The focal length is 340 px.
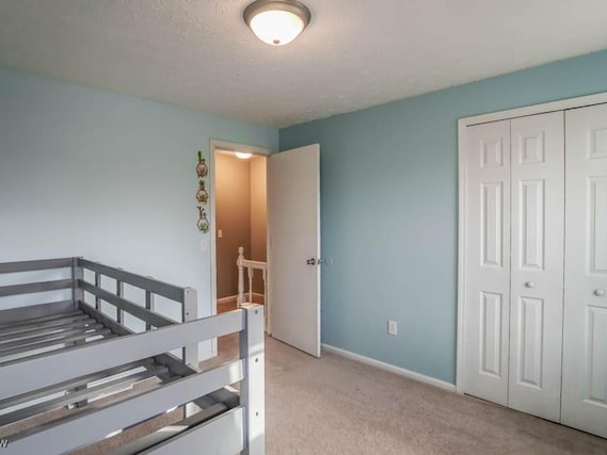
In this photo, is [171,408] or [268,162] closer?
[171,408]

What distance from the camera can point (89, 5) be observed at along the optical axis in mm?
1496

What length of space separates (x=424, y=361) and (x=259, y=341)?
2057mm

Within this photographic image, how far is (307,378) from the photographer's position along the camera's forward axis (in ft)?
9.25

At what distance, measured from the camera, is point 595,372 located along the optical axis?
2125mm

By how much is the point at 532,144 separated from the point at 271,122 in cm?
223

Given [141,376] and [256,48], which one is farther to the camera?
[256,48]

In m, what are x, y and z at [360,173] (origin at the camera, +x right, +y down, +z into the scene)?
(0.51, -0.50, 3.16)

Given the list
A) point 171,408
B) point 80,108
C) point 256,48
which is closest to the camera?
point 171,408

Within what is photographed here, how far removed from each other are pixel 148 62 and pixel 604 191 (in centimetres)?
281

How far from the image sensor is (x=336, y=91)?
2625mm

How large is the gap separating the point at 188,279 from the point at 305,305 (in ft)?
3.70

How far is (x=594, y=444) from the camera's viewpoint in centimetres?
206

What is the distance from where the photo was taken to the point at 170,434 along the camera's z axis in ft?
3.46

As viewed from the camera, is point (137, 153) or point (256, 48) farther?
point (137, 153)

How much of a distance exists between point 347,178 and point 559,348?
6.56 feet

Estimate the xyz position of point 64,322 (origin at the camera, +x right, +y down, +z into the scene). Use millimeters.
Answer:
(-1400, 556, 1962)

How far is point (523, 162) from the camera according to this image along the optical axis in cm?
233

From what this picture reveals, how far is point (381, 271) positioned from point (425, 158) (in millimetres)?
1012

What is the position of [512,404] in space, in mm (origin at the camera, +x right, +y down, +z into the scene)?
(1423, 1208, 2406)

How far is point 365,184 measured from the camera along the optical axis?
10.2 feet

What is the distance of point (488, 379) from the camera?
2.50m

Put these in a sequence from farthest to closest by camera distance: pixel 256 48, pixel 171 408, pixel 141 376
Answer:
pixel 256 48
pixel 141 376
pixel 171 408
